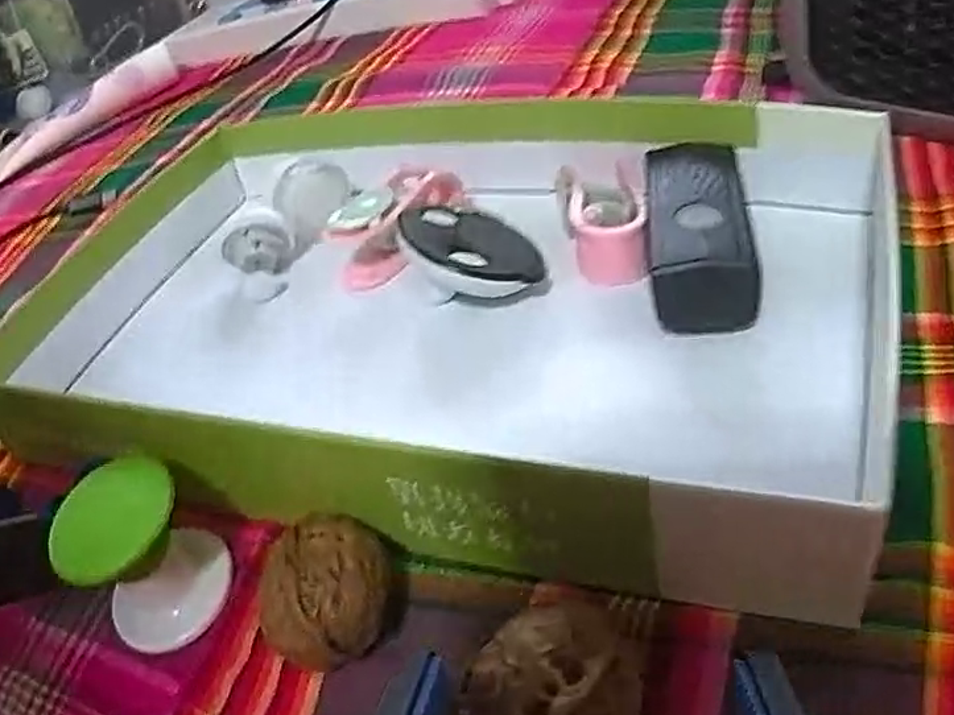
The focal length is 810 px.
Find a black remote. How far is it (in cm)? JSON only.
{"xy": [699, 234], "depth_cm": 19.3}
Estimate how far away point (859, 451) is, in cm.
16.9
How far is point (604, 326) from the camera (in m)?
0.209
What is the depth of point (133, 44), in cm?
54.8
